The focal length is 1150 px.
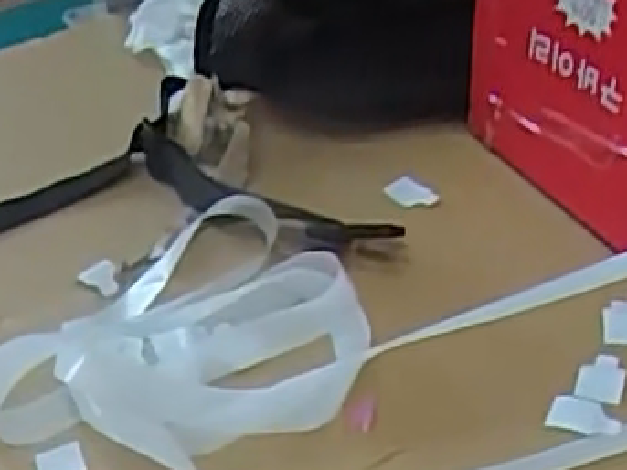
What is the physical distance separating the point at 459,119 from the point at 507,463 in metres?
0.232

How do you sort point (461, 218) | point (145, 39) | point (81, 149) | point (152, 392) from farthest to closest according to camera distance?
1. point (145, 39)
2. point (81, 149)
3. point (461, 218)
4. point (152, 392)

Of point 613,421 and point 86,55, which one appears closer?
point 613,421

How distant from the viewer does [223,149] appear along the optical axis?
623mm

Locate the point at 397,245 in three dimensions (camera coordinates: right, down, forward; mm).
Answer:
(39, 5, 534)

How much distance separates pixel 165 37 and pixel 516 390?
0.344 meters

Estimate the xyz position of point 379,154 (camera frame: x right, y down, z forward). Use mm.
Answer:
(34, -41, 598)

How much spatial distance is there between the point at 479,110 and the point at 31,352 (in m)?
0.273

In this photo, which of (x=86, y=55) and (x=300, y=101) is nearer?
(x=300, y=101)

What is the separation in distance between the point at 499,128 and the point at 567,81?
0.060 meters

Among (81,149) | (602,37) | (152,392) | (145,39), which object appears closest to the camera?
(152,392)

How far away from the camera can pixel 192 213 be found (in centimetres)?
55.2

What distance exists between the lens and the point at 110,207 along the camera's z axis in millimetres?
590

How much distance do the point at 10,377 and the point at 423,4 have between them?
0.358m

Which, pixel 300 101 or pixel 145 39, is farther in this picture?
pixel 145 39

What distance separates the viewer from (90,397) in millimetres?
437

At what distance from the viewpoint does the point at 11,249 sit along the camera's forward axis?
1.884ft

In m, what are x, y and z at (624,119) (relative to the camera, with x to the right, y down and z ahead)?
(0.133, -0.049, 0.499)

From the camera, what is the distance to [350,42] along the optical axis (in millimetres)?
672

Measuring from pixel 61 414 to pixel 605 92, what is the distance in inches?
10.56

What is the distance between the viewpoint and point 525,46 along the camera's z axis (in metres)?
0.544

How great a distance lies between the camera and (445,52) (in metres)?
0.642

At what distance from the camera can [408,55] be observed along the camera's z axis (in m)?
0.653
